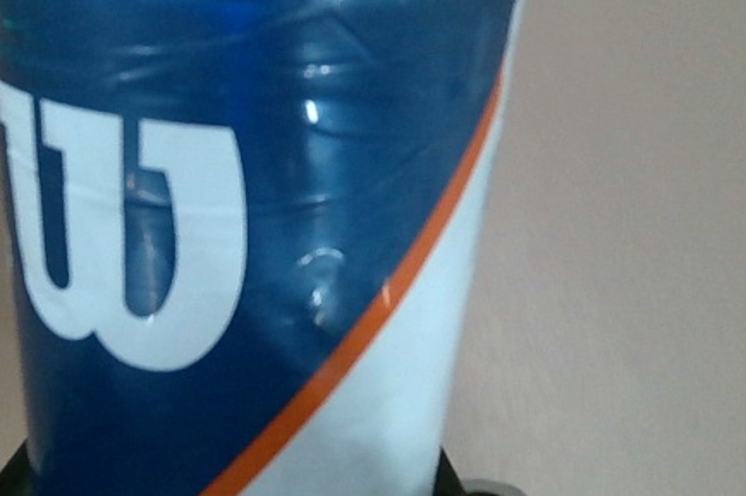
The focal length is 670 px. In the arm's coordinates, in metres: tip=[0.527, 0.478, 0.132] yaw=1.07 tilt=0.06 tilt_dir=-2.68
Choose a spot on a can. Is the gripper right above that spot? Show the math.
Can: at (250, 96)
Where the gripper would land: (267, 293)
Offset right in the image ≈ 0.011 m, after correcting for the viewing angle (in raw pixels, the point is left of the landing spot)
Offset up in the image ≈ 0.078 m
Image right, in the arm's axes = (cos(yaw), sin(yaw)) = (cos(1.07), sin(1.07)) = (0.480, 0.877)
Image up, in the arm's axes = (-sin(yaw), cos(yaw)) = (-0.877, 0.480)
Move = offset right × image right + offset up × image up = 0.011 × (0.480, 0.877) + 0.078 × (-0.877, 0.480) = (-0.063, 0.047) m
Goal = tip + move = (0.527, 0.478) + (-0.063, 0.047) = (0.464, 0.525) m
Length of the move = √((-0.063)² + 0.047²) = 0.079 m
Lined up (within 0.02 m)? 0.079 ≥ 0.02, so no
